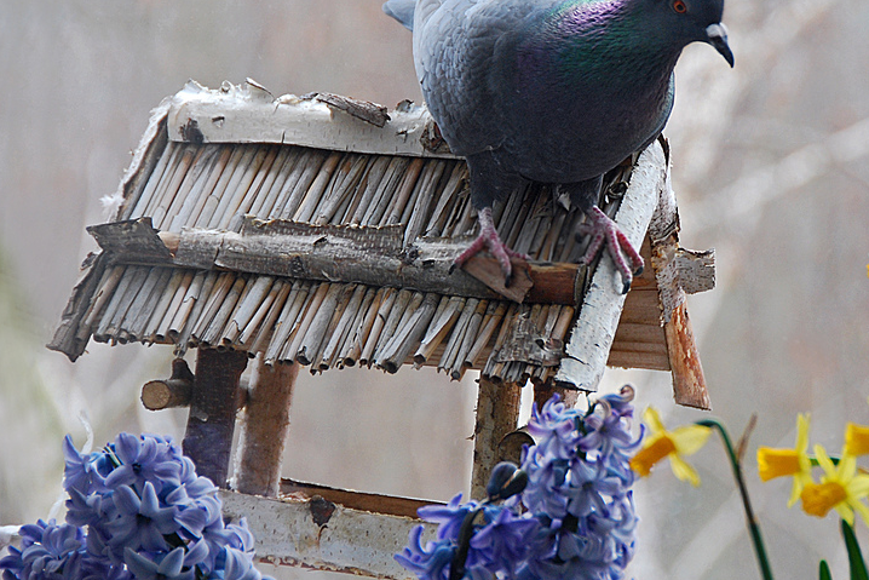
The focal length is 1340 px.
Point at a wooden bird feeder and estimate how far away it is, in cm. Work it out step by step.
Position in the image: (358, 290)
Edges: (82, 275), (712, 285)
Apparent span = sqrt((712 - 82)^2 + (285 - 275)^2) = 630 px
Actual span ≈ 42.2 cm
Distance from the camera = focal length * actual span / apparent span = 1340 * 42.2 / 630 = 89.8 cm
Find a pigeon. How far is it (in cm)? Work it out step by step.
Position in the image: (557, 88)
Edges: (443, 135), (719, 21)
Apparent span = sqrt((719 - 443)^2 + (135 - 21)^2) = 299 px
Actual span ≈ 18.7 cm
Distance from the camera = focal length * actual span / apparent span = 1340 * 18.7 / 299 = 83.8 cm
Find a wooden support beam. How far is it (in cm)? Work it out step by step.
Position in the image: (331, 257)
Edges: (87, 228), (581, 282)
Apparent span = sqrt((581 - 87)^2 + (282 - 228)^2) = 497 px
Actual span ≈ 32.2 cm
Distance from the camera = focal length * actual span / apparent span = 1340 * 32.2 / 497 = 86.8 cm
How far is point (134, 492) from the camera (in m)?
0.648
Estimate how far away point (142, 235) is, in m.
0.887
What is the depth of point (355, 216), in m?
0.889
